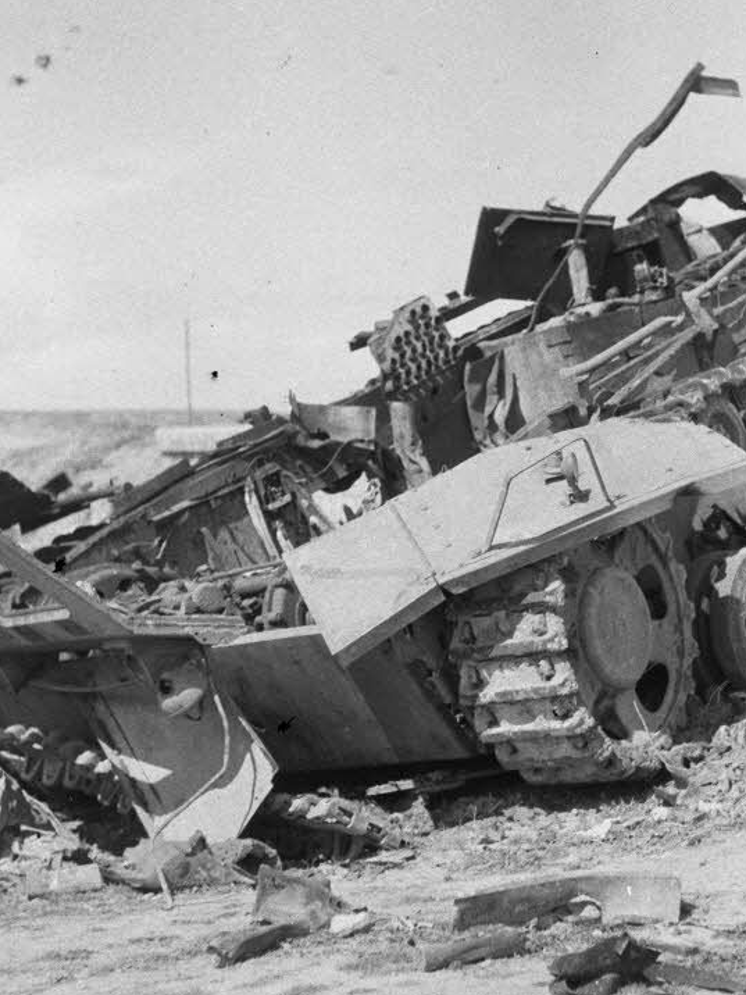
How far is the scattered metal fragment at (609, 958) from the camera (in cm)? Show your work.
Endpoints: (551, 981), (657, 952)
Actual span ≈ 38.4 cm
Apparent span = √((657 - 551)² + (981 - 952)²) = 110 px
Focal length ≈ 1730 px
Distance = focal length · actual span / apparent span = 1730 · 38.4 / 110 = 603.9 cm
